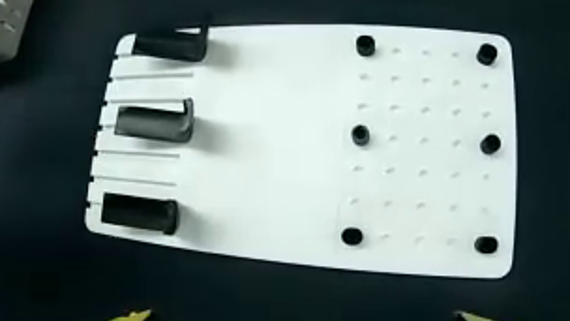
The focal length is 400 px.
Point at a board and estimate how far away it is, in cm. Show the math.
Pixel: (319, 154)
Opposite edges: (297, 263), (314, 25)
Span in pixels = √((314 - 297)² + (263 - 25)²) = 239 px
Actual span ≈ 15.8 cm
Distance = focal length × actual span / span in pixels = 400 × 15.8 / 239 = 26.4 cm
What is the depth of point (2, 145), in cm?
31.1
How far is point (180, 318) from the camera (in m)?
0.250
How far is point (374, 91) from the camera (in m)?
0.244
